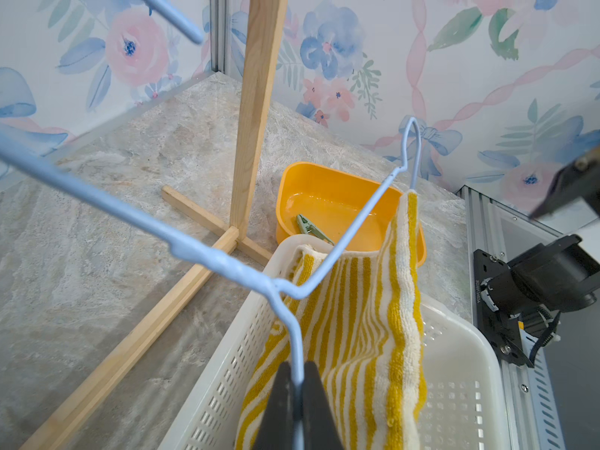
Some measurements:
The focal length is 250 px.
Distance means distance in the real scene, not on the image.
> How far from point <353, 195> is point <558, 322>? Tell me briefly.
Approximately 42.5 cm.
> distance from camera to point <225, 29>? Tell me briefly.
About 64.6 cm.
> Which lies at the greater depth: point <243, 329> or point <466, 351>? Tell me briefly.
point <466, 351>
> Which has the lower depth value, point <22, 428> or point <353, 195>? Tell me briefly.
Looks like point <22, 428>.
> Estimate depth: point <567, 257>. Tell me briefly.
Around 34.1 cm.
